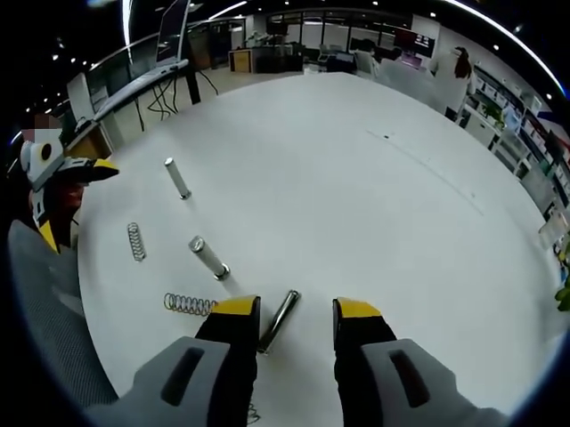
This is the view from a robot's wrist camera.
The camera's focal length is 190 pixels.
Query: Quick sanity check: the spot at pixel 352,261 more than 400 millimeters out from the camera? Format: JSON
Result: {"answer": false}
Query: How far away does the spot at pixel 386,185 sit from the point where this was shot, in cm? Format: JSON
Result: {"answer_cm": 23.7}
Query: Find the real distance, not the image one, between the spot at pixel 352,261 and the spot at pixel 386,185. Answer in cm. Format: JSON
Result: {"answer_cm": 13.0}
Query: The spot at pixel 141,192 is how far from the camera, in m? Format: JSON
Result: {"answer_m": 0.223}
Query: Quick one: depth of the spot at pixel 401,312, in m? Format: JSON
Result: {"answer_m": 0.140}
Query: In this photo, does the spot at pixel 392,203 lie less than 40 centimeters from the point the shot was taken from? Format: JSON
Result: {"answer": true}
